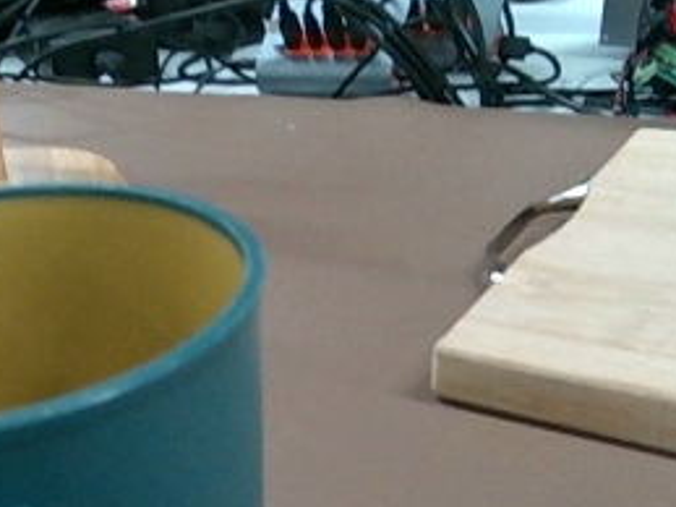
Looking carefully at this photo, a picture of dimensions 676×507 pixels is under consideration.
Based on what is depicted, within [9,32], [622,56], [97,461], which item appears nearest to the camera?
[97,461]

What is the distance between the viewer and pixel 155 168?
52.5 cm

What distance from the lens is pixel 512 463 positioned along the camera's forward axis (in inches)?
10.48

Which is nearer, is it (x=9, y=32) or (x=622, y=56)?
(x=622, y=56)

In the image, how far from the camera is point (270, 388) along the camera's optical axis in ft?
1.00

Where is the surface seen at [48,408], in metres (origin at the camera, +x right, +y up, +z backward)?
(-0.030, -0.016, -0.102)

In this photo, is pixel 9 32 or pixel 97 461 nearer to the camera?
pixel 97 461

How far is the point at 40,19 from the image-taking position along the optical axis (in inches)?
33.60

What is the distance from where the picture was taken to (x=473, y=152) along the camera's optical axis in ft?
1.71

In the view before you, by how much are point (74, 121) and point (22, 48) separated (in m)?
0.17

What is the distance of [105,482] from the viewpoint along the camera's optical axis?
10.9cm

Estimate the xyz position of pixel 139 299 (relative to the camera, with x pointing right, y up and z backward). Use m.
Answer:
(-0.033, -0.007, -0.167)

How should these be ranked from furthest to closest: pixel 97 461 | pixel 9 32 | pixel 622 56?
pixel 9 32 → pixel 622 56 → pixel 97 461

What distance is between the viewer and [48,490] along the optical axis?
104 mm

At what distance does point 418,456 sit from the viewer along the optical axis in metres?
0.27

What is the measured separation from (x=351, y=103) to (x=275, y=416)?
37.0cm

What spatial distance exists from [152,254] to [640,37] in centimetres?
50.7

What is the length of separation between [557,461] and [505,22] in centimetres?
53.6

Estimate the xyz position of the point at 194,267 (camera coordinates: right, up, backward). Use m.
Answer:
(-0.022, -0.002, -0.156)

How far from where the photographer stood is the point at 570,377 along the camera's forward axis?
0.28m

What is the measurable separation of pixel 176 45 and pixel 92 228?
0.65 m

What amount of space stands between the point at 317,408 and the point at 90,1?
69.5cm
